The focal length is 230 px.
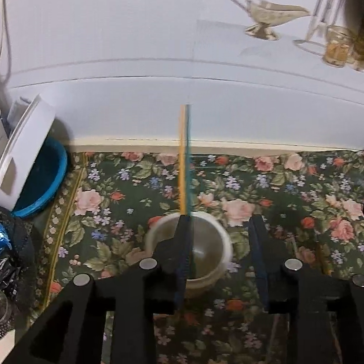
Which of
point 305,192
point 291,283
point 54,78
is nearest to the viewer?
point 291,283

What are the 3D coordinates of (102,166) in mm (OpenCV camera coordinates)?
(-159, -29, 432)

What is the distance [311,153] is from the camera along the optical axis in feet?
1.392

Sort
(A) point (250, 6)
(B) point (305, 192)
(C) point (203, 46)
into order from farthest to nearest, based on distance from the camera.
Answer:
1. (B) point (305, 192)
2. (C) point (203, 46)
3. (A) point (250, 6)

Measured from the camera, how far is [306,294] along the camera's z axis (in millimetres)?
60

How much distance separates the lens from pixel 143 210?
373 millimetres

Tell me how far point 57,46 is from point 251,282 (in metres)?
0.471

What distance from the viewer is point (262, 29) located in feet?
0.859

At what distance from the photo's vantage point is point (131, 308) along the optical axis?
0.064 m

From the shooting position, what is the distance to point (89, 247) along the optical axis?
323 millimetres

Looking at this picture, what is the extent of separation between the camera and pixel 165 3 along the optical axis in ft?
0.789

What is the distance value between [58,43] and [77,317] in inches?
14.77

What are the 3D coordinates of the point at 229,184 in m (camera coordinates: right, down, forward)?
(0.088, 0.005, 0.413)

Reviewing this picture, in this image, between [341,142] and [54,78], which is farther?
[341,142]

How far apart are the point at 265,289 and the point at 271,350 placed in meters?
0.257

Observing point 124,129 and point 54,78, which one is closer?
point 54,78

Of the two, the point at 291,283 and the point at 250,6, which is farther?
the point at 250,6

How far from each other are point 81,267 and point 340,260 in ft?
1.368

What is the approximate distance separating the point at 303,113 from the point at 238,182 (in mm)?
187

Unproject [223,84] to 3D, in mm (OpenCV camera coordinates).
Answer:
(64, -159, 340)

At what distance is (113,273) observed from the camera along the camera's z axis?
30.0 cm

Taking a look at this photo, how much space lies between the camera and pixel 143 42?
0.286 metres

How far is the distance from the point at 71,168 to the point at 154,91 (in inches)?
8.81
